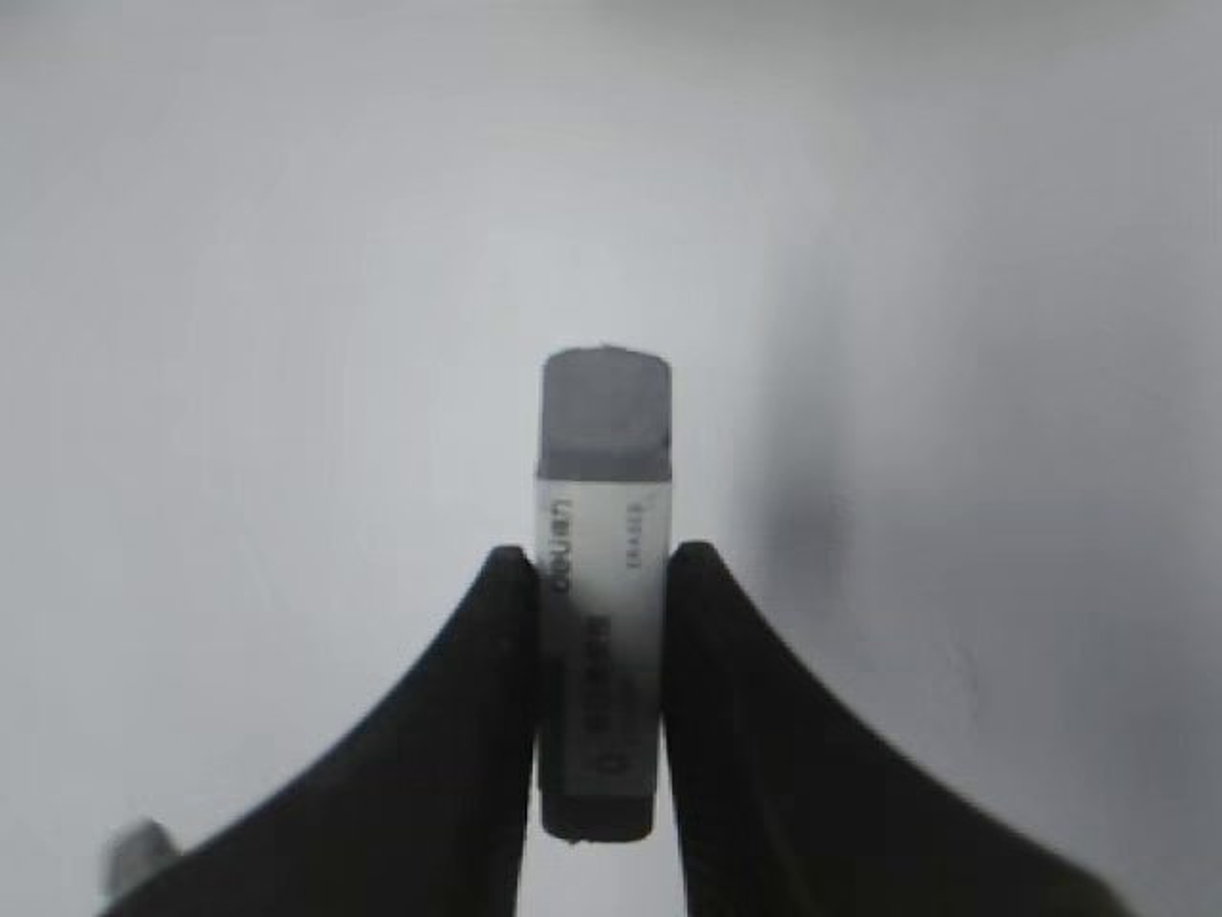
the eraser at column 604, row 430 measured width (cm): 1.4
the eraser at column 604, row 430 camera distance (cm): 10.8
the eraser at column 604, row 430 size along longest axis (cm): 6.1
